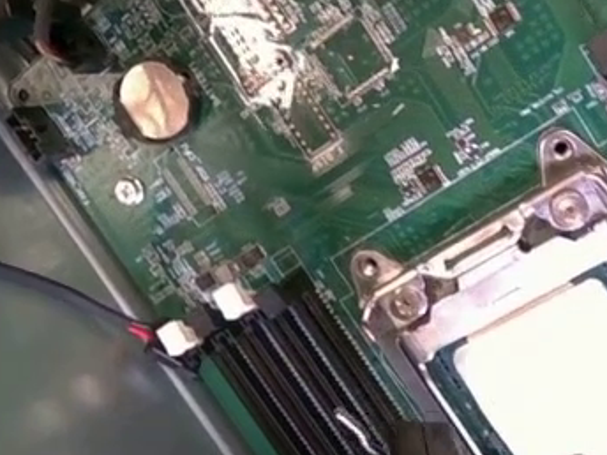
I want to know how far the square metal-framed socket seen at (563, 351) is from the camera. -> about 16.1 centimeters
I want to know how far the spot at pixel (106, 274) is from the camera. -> about 20.1 centimeters
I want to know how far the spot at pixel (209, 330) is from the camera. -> about 17.9 centimeters
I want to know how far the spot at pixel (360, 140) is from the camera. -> about 17.4 centimeters
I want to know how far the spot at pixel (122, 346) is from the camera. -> about 19.2 centimeters
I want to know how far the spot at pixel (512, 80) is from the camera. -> about 15.9 centimeters
